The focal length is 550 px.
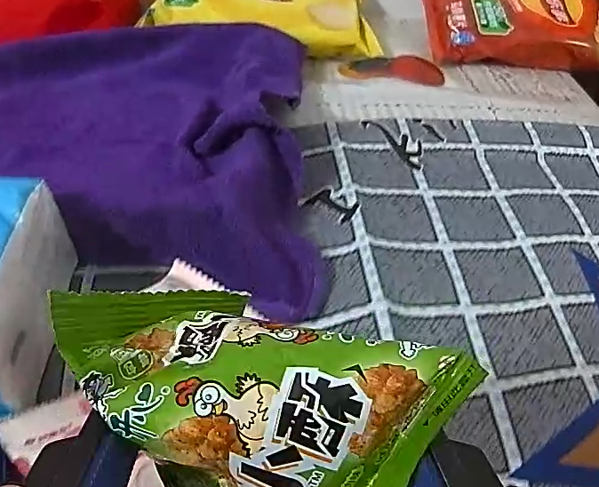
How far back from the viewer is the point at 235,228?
221 mm

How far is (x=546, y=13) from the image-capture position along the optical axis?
411mm

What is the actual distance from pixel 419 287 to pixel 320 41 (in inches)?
9.21

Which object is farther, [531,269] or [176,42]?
[176,42]

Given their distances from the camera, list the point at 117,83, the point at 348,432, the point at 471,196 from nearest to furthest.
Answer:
1. the point at 348,432
2. the point at 471,196
3. the point at 117,83

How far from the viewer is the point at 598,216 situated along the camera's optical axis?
0.901 feet

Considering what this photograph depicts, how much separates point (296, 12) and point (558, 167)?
224 millimetres

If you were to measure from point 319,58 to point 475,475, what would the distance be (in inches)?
14.56

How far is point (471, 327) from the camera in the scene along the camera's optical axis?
220 millimetres

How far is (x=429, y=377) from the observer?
0.092 meters

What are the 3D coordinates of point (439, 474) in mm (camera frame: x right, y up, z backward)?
(24, -38, -84)

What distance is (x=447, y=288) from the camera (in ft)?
0.768

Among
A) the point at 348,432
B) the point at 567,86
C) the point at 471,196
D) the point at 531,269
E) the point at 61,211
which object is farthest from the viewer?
the point at 567,86

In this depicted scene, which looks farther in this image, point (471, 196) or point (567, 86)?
point (567, 86)

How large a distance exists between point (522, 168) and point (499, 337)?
129 millimetres

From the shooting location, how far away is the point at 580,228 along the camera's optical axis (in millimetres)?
266

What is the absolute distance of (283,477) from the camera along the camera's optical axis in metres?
0.088

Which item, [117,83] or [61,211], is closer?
[61,211]

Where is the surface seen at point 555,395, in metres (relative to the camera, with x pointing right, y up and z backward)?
(0.101, -0.059, -0.193)

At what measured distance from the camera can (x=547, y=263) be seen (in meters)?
0.247

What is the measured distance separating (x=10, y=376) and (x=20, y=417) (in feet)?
0.059

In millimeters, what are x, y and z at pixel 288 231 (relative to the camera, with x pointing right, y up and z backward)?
(-5, 5, -235)

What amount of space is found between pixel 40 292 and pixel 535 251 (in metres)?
0.225
